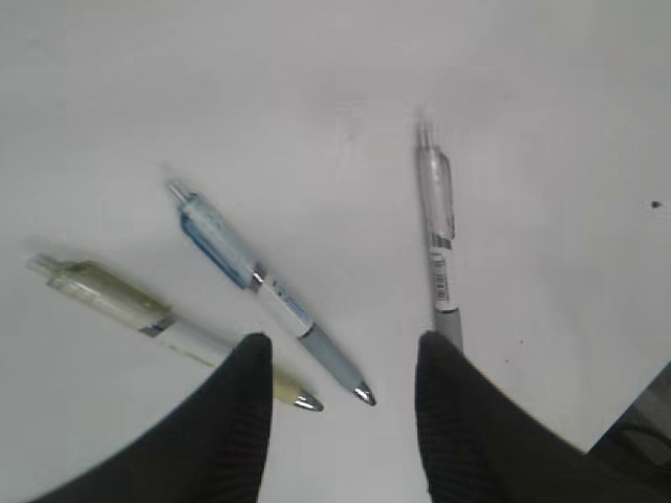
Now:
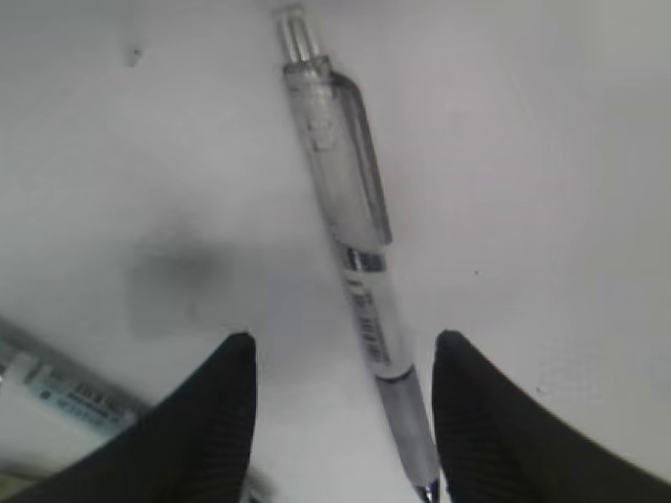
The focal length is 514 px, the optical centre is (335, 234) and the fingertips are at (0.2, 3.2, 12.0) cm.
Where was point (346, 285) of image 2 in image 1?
[430, 256]
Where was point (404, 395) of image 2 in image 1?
[452, 322]
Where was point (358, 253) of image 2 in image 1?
[441, 237]
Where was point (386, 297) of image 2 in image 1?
[451, 264]
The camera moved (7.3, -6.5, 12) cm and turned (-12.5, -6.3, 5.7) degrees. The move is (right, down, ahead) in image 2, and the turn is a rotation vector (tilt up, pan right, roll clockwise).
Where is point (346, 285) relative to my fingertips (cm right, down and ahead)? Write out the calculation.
In image 1: (430, 256)
Lens distortion: small
Without the rotation = (430, 256) rotated by (12.5, 6.3, -5.7) degrees = (488, 129)
Parallax in y = 129 − 285 = -156 px
Pixels from centre = 129 − 234 = -105 px
Depth = (focal length × move down − pixels from centre × move ahead) / parallax = (514 × (-6.5) − (-105) × 12) / (-156) = (-3341 − (-1260)) / (-156) = -2081 / (-156) = 13.3 cm
Right of the camera = (x − centre x) × depth / focal length = (346 − 335) × 13.3 / 514 = 0.3 cm
Down from the camera = (y − centre y) × depth / focal length = (285 − 234) × 13.3 / 514 = 1.3 cm
Offset = (right, down, depth) − fingertips = (0.3, 1.3, 13.3) − (0.2, 3.2, 12.0) = (0.1, -1.9, 1.3) cm
If I closed now, would that point be between the fingertips? no
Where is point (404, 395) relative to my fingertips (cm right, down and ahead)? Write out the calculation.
In image 1: (452, 322)
Lens distortion: small
Without the rotation = (452, 322) rotated by (12.5, 6.3, -5.7) degrees = (514, 195)
Parallax in y = 195 − 395 = -200 px
Pixels from centre = 195 − 234 = -39 px
Depth = (focal length × move down − pixels from centre × move ahead) / parallax = (514 × (-6.5) − (-39) × 12) / (-200) = (-3341 − (-468)) / (-200) = -2873 / (-200) = 14.4 cm
Right of the camera = (x − centre x) × depth / focal length = (404 − 335) × 14.4 / 514 = 1.9 cm
Down from the camera = (y − centre y) × depth / focal length = (395 − 234) × 14.4 / 514 = 4.5 cm
Offset = (right, down, depth) − fingertips = (1.9, 4.5, 14.4) − (0.2, 3.2, 12.0) = (1.7, 1.3, 2.4) cm
If I closed now, would that point be between the fingertips? no
